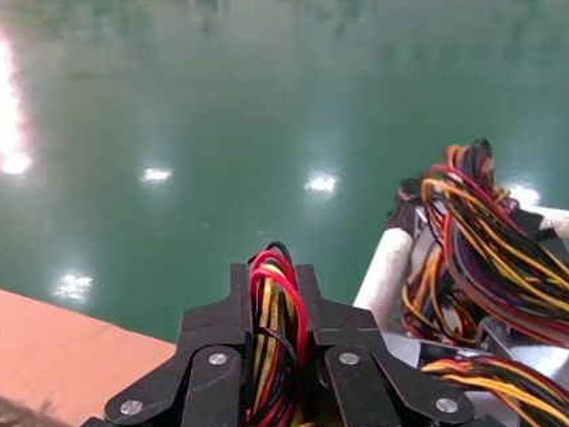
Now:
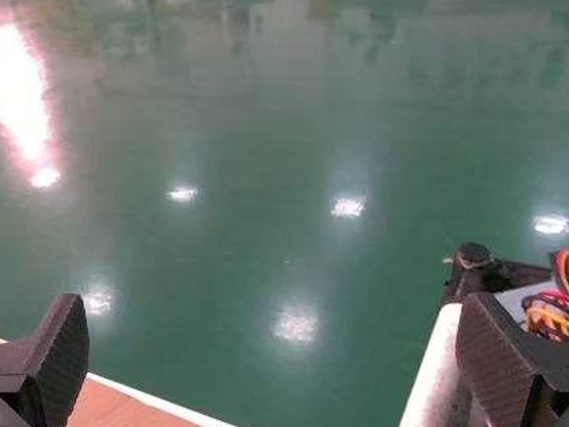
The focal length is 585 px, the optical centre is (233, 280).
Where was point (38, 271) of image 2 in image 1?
[14, 251]
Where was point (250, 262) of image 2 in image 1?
[223, 234]
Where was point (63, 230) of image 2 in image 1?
[37, 210]
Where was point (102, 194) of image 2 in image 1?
[75, 173]
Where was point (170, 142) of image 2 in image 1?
[140, 121]
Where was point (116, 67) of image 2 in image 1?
[84, 48]
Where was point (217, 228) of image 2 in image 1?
[189, 203]
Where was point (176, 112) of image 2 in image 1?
[146, 92]
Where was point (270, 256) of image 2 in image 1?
[242, 228]
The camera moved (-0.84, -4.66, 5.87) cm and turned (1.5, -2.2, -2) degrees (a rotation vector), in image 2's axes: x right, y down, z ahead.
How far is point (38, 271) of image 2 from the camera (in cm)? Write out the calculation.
Same point in image 1: (14, 251)
Lens distortion: small
With the camera's turn undone = (14, 251) rotated by (-1.5, 2.2, 2) degrees = (40, 259)
Shift in y = 259 - 271 = -12 px
Pixels from centre = 259 - 280 = -21 px
Depth = (focal length * move down - pixels from centre * move ahead) / shift = (585 * (-4.66) - (-21) * 5.87) / (-12) = (-2726.1 - (-123.27)) / (-12) = -2602.83 / (-12) = 216.9 cm
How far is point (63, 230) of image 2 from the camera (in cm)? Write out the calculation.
Same point in image 1: (37, 210)
Lens distortion: small
With the camera's turn undone = (37, 210) rotated by (-1.5, 2.2, 2) degrees = (64, 220)
Shift in y = 220 - 230 = -10 px
Pixels from centre = 220 - 280 = -60 px
Depth = (focal length * move down - pixels from centre * move ahead) / shift = (585 * (-4.66) - (-60) * 5.87) / (-10) = (-2726.1 - (-352.2)) / (-10) = -2373.9 / (-10) = 237.4 cm
